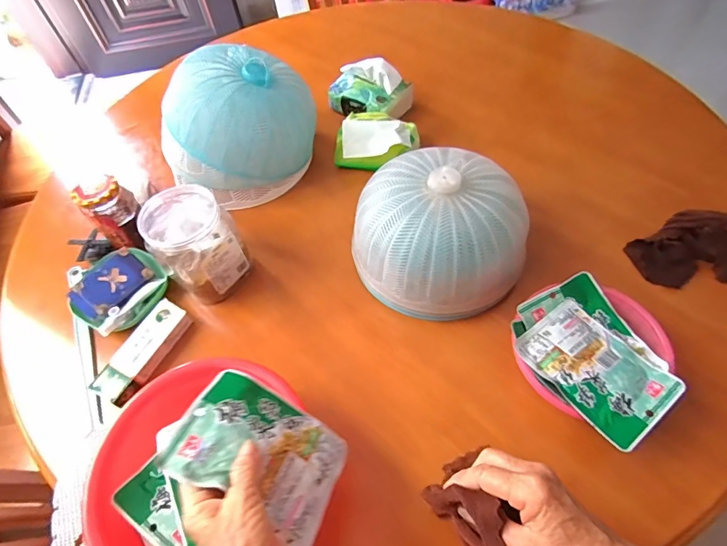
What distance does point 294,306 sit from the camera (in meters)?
0.62

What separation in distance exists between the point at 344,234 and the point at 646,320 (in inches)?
16.36

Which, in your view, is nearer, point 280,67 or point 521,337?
point 521,337

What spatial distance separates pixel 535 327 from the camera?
527 millimetres

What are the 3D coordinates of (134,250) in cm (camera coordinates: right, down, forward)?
(-34.6, -3.5, 66.0)

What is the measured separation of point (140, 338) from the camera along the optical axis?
58.1 cm

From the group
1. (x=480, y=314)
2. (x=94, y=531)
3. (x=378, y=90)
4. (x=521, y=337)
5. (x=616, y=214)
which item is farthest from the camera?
(x=378, y=90)

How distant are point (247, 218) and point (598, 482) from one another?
608 mm

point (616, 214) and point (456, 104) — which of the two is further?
point (456, 104)

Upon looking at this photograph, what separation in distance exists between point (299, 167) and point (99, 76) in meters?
2.26

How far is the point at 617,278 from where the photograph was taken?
1.998 ft

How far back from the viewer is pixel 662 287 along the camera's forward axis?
1.943 feet

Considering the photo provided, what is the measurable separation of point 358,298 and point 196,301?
0.24 metres

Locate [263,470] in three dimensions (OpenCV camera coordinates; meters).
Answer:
(-0.086, 0.170, 0.376)

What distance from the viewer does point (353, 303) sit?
611mm

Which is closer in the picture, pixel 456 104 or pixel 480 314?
pixel 480 314

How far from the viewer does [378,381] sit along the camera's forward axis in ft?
1.79

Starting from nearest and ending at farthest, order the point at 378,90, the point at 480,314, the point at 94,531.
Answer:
the point at 94,531 → the point at 480,314 → the point at 378,90

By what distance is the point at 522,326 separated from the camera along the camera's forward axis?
0.52 metres

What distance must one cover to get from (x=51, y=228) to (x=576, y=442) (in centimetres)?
86.3

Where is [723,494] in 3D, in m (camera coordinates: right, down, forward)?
(0.372, 0.229, 0.452)

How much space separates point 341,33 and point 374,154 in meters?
0.50

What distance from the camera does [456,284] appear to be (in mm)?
538
